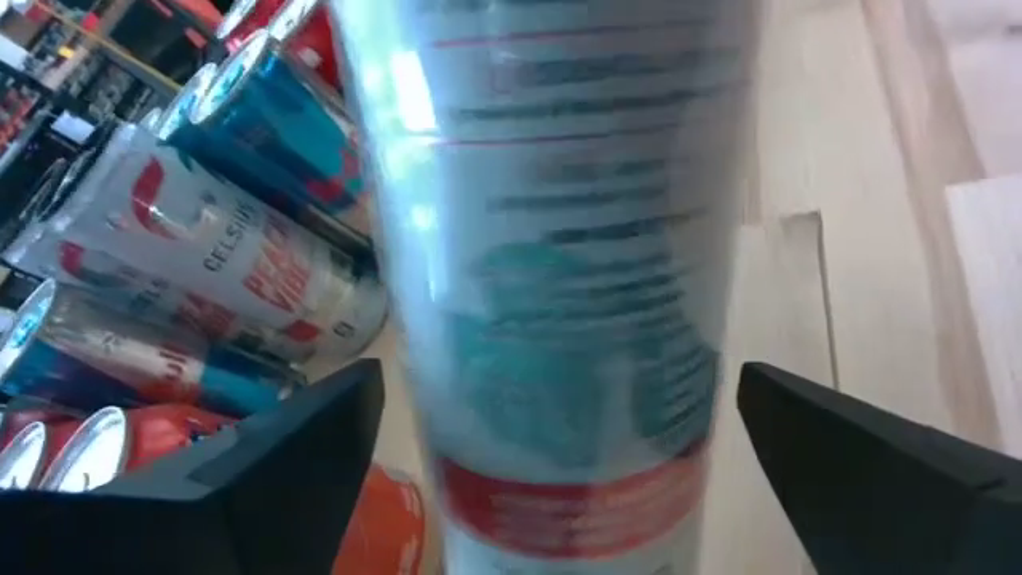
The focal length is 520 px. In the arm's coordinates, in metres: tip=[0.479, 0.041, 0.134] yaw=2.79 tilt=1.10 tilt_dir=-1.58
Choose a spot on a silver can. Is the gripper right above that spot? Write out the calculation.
Silver can: at (551, 114)
Spot straight below the gripper: (734, 516)
Offset right in the picture: about 0.033 m, after correcting for the viewing angle (in raw pixels, the point is left of the landing spot)
Offset up in the picture: about -0.006 m, after correcting for the viewing angle (in raw pixels, the point is above the landing spot)
Picture right, in the arm's axes = (cos(yaw), sin(yaw)) = (cos(2.79), sin(2.79)) = (-0.939, 0.344)
Picture up, in the arm's axes = (-sin(yaw), cos(yaw)) = (-0.344, -0.939)
Move = offset right * picture right + offset up * picture up = 0.033 * (-0.939, 0.344) + (-0.006) * (-0.344, -0.939) = (-0.029, 0.017) m
New position = tip + move = (0.479, 0.041) + (-0.029, 0.017) = (0.450, 0.058) m
Distance to move = sqrt((-0.029)^2 + 0.017^2) = 0.034 m
Lined up (within 0.02 m)? 0.034 >= 0.02, so no
